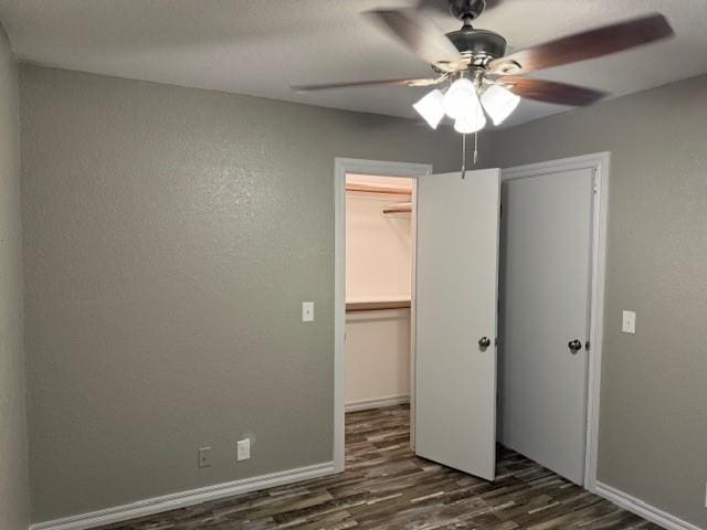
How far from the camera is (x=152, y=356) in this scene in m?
2.65

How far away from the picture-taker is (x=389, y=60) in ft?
7.18

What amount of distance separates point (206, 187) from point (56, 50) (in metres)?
0.91

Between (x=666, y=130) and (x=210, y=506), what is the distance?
3.24 meters

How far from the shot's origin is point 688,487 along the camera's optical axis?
248 cm

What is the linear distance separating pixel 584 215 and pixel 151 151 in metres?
2.53

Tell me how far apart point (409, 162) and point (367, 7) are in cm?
170

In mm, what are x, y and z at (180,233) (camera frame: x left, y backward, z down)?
(957, -2684, -174)

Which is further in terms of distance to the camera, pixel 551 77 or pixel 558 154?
pixel 558 154

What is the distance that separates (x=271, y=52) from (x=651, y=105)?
6.66ft

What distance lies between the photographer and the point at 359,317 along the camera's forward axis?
436 centimetres

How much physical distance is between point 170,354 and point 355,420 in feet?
6.52

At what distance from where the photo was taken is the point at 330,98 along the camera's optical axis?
2.85 meters

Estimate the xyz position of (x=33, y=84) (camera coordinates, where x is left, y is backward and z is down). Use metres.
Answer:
(1.55, -2.35, -0.87)

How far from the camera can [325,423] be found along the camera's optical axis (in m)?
3.15

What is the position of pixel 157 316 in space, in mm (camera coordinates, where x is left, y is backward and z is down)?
(1072, -2650, 281)

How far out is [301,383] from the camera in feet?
10.0

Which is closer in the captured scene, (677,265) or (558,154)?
(677,265)

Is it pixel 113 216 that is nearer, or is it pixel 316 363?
pixel 113 216

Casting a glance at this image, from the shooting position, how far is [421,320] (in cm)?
340

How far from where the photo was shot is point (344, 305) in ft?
10.3
